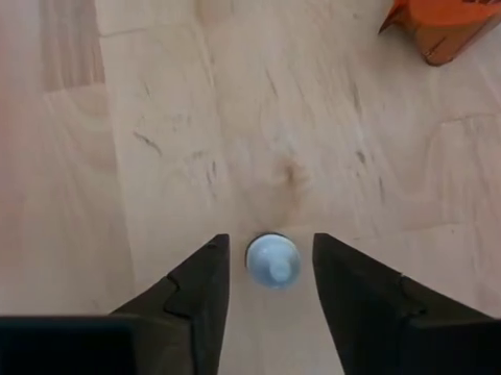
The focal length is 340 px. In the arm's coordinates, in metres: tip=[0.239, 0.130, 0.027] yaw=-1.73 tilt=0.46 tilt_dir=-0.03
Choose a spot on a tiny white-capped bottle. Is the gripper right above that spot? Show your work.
Tiny white-capped bottle: at (271, 260)
Going straight down, the gripper lands at: (271, 247)
Error right in the image: about -0.001 m
Error up in the image: about -0.003 m
Image right, in the arm's axes = (cos(yaw), sin(yaw)) = (cos(-1.73), sin(-1.73)) = (-0.159, -0.987)
Image up, in the arm's axes = (-sin(yaw), cos(yaw)) = (0.987, -0.159)
Move = error right * image right + error up * image up = -0.001 * (-0.159, -0.987) + (-0.003) * (0.987, -0.159) = (-0.003, 0.001) m
Goal = tip + move = (0.239, 0.130) + (-0.003, 0.001) = (0.236, 0.131) m
Length of the move = sqrt((-0.003)^2 + 0.001^2) = 0.003 m
Lined up (within 0.02 m)? 0.003 < 0.02, so yes
